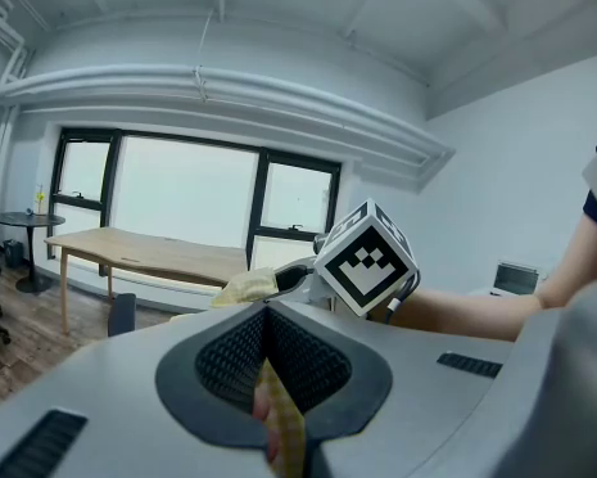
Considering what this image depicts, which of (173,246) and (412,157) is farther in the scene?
(412,157)

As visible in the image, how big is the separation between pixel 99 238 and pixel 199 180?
46.49 inches

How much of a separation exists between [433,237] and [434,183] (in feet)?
2.160

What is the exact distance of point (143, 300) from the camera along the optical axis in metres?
1.767

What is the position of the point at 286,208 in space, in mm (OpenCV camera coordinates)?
(-131, -351, 2246)

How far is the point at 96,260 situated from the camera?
81.3cm

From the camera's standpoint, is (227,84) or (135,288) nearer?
(227,84)

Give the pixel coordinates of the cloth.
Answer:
[288, 429]

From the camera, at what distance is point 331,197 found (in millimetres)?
2358

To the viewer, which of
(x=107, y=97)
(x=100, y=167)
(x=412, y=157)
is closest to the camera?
(x=107, y=97)

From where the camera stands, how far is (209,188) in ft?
6.390

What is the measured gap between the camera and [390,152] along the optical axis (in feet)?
6.985

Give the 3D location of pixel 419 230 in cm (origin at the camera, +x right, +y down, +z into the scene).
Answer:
(156.0, -7.3, 238.6)

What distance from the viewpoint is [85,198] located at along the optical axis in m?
1.474

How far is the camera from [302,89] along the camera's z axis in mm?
1199

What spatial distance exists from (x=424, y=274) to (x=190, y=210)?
288.0 cm

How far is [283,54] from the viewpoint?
4.873 ft

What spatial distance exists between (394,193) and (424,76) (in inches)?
71.91
